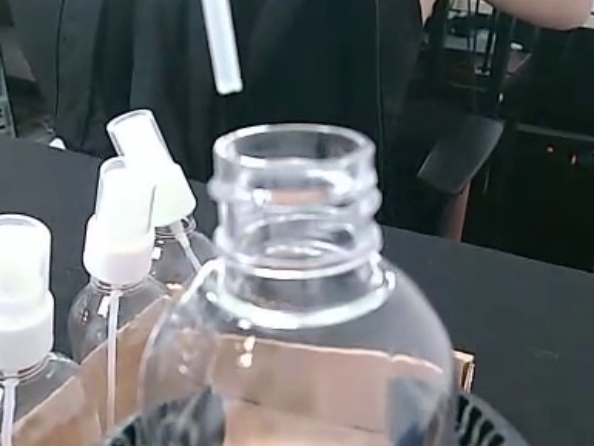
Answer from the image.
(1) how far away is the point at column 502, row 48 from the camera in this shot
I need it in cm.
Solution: About 148.8cm
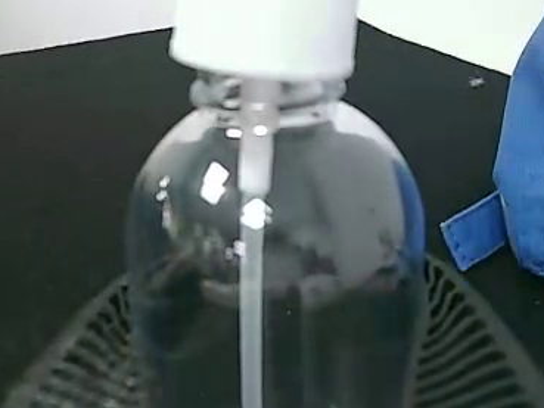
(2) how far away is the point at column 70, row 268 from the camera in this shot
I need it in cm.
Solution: About 20.6cm
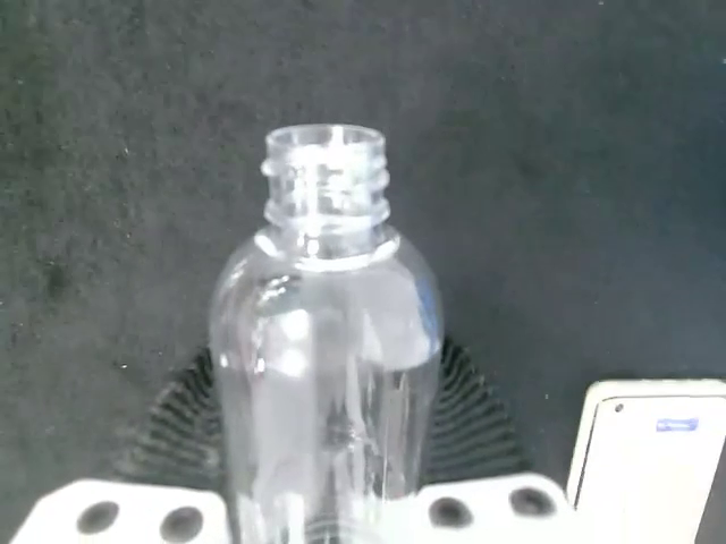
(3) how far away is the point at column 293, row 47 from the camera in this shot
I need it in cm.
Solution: About 18.1cm
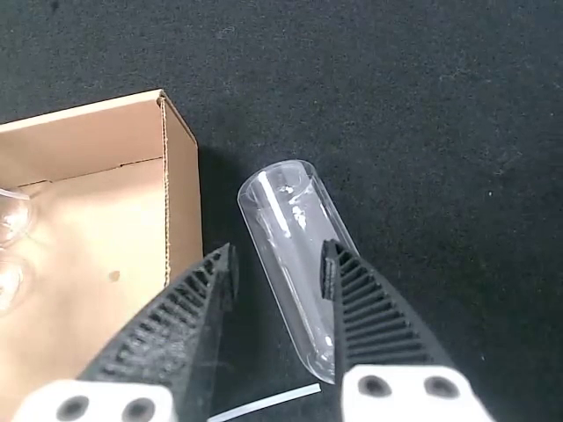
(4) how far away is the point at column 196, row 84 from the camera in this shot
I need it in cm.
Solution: About 26.7cm
